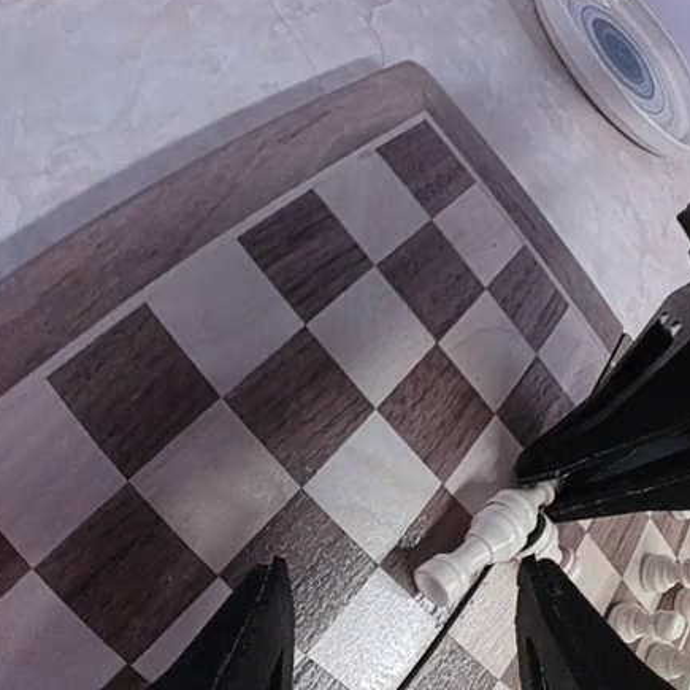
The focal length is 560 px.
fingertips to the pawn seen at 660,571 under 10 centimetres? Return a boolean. false
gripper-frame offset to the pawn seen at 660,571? right 10.2 centimetres, then down 8.6 centimetres, then forward 5.9 centimetres
